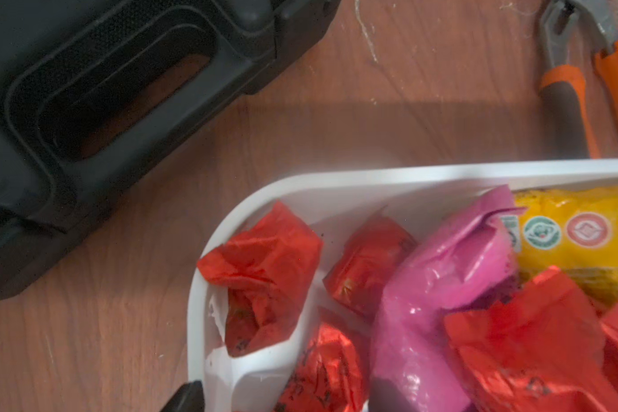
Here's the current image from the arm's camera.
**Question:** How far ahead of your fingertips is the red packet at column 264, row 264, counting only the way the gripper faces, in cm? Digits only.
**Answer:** 2.4

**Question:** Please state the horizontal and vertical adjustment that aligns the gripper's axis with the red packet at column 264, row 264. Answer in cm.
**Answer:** left by 0.9, then up by 2.8

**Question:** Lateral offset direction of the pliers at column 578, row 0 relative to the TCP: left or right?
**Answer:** right

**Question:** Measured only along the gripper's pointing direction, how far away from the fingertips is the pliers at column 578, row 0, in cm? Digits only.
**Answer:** 18.8

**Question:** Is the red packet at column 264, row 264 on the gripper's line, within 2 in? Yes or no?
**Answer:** yes

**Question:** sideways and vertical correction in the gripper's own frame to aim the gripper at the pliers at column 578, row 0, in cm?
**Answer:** right by 20.2, then up by 12.2

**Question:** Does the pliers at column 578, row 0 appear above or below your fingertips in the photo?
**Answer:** above

